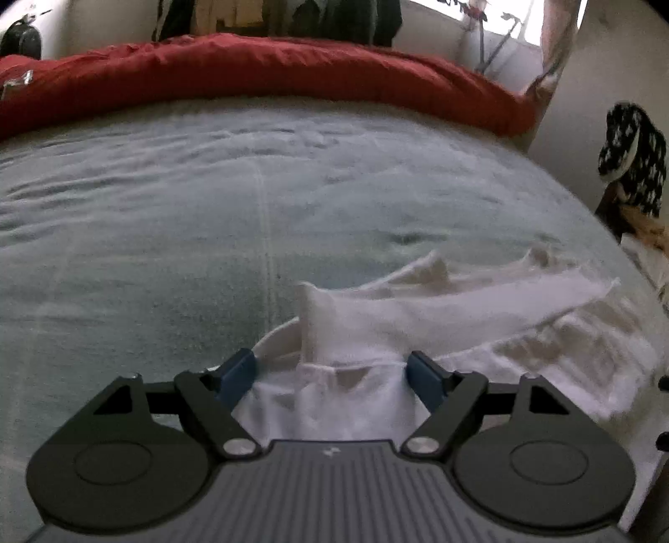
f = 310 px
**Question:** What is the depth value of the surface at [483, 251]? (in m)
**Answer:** 0.272

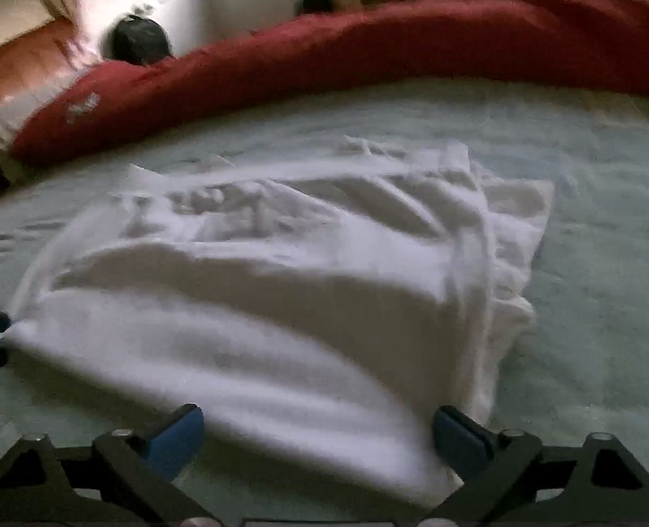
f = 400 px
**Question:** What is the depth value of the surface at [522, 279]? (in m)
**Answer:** 0.190

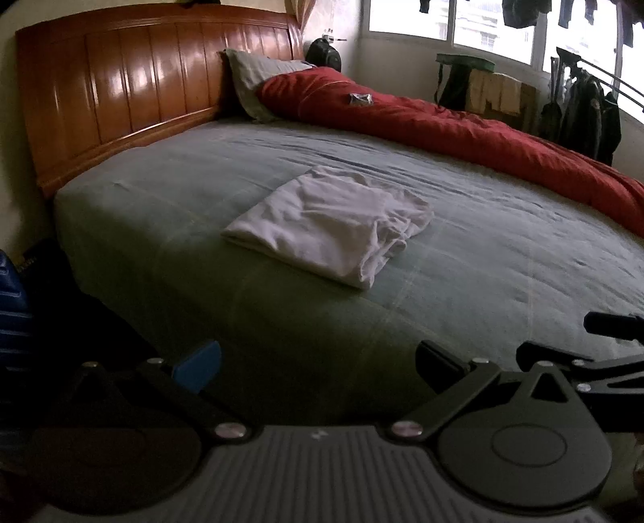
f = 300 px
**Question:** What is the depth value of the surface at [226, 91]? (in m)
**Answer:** 0.984

